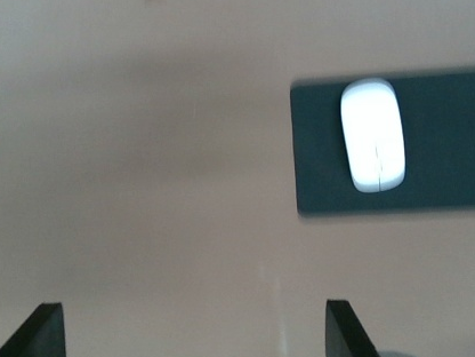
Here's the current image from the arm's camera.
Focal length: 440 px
Question: Is the mouse at (370, 104) leftwards compared to the claw?
Answer: no

Question: Where along the depth axis is the mouse at (370, 104), counting from the camera? Roughly is fine.
Answer: 453 millimetres

Question: in gripper-cam coordinates, is the mouse at (370, 104) an up move or a down move?
Answer: up

